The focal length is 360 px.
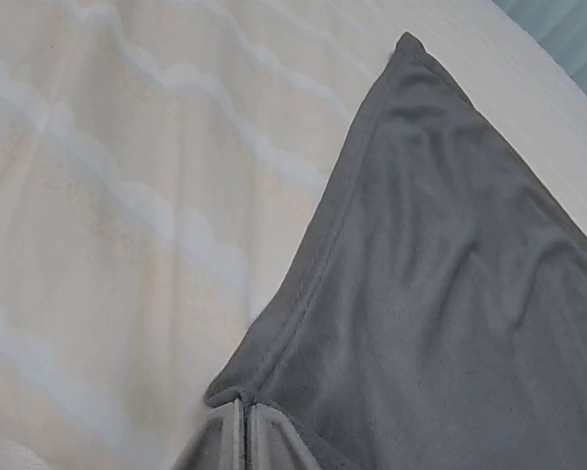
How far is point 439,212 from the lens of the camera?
22.8cm

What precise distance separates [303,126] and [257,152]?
0.148 feet

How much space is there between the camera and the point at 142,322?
0.399 ft

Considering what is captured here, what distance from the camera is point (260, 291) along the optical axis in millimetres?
151

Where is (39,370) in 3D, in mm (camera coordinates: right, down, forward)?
(-85, 47, 101)

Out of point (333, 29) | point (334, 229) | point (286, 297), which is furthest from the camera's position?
point (333, 29)

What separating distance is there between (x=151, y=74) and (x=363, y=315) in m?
0.164

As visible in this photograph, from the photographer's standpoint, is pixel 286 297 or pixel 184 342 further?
pixel 286 297

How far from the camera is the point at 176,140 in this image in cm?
16.3

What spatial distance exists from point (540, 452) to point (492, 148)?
0.253 meters

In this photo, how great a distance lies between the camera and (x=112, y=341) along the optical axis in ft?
0.375

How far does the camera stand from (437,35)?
451 millimetres

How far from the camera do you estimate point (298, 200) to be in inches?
7.29

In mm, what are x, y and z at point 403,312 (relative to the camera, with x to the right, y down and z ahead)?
(54, 38, 175)

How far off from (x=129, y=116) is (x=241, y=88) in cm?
7.4

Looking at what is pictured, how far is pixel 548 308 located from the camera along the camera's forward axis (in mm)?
248

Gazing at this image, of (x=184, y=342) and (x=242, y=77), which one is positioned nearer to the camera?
(x=184, y=342)

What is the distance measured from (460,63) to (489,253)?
1.043ft

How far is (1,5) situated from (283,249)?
21.5 centimetres

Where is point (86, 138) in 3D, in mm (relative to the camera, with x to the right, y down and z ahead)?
(-89, -42, 138)

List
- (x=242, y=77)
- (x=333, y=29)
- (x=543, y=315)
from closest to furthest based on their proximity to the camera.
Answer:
(x=242, y=77) → (x=543, y=315) → (x=333, y=29)

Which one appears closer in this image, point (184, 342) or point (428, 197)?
point (184, 342)

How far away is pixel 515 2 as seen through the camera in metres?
1.235
